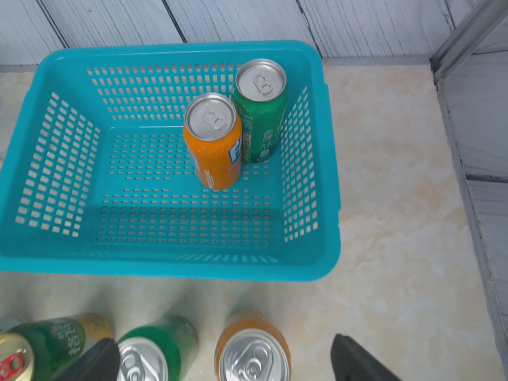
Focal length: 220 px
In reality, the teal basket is 35.1 cm wide.
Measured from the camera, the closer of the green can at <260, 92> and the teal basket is the green can.
